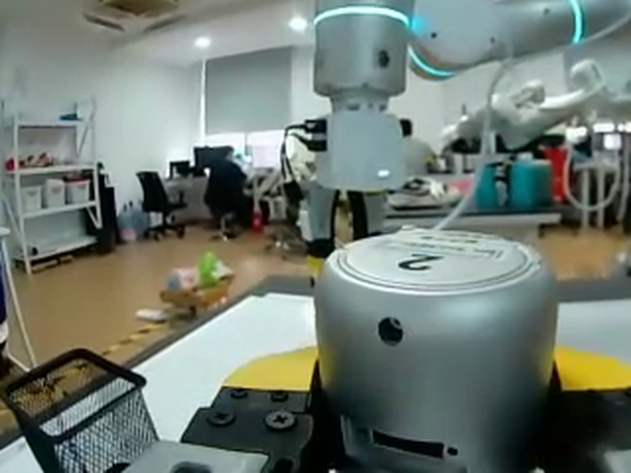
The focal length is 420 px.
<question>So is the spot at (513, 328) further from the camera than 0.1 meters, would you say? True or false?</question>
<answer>false</answer>
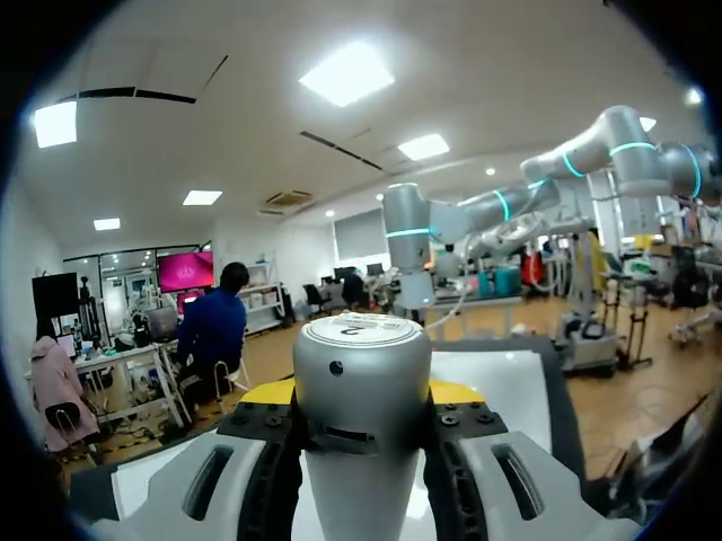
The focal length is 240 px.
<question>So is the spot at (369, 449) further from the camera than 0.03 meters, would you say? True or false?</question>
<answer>true</answer>
